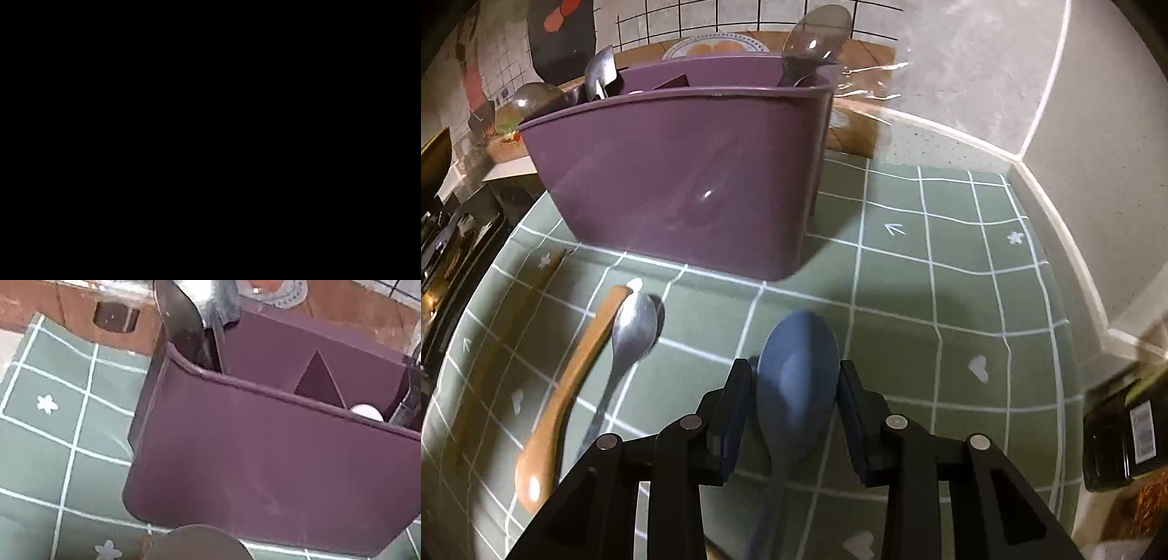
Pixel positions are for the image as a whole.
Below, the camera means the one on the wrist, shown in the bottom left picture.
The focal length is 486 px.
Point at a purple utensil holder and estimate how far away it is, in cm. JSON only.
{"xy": [295, 462], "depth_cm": 23.7}
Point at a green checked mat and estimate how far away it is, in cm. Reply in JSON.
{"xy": [52, 456], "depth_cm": 27.3}
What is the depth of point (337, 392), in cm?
26.1
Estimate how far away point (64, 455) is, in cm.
28.0
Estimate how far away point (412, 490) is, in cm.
25.8
